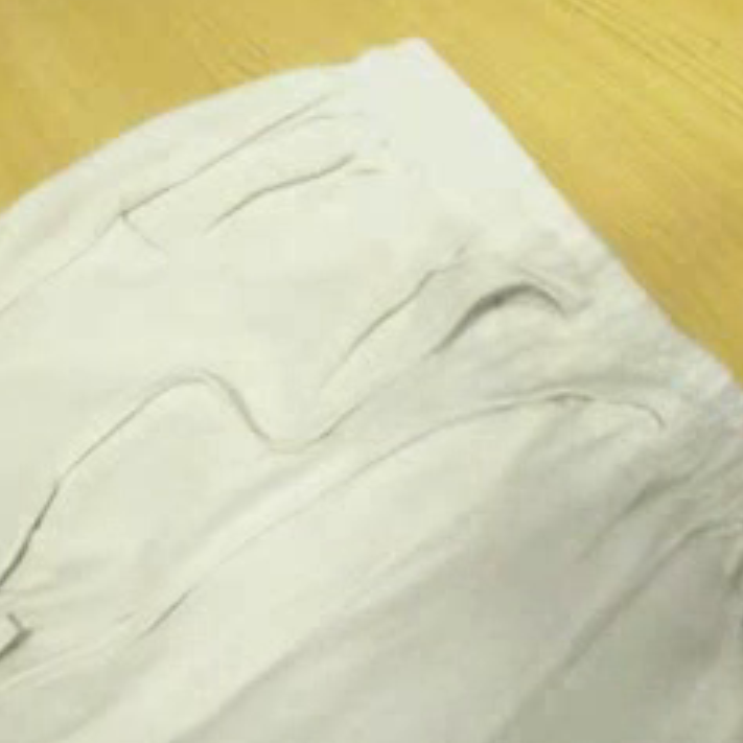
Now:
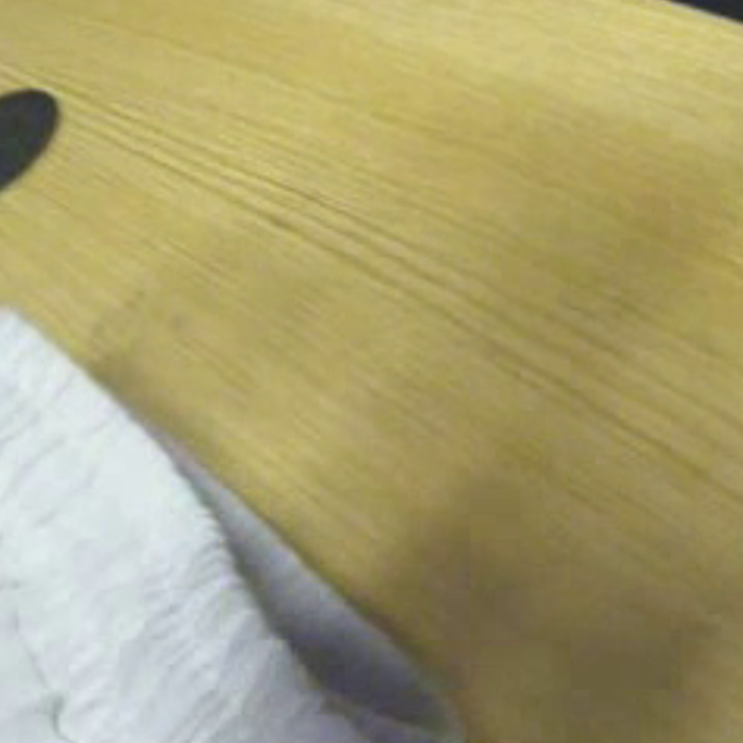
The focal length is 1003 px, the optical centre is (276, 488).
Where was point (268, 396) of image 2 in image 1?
[500, 71]
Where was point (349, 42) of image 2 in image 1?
out of view
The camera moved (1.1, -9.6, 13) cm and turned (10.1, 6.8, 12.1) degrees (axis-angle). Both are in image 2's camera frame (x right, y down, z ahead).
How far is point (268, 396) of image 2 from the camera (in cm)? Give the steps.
Match in image 1: (500, 71)
Lens distortion: too large to triangulate
Depth ~ 23.1 cm
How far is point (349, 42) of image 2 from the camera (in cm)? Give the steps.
Match in image 1: out of view, so can't triangulate
Depth ~ 29.4 cm
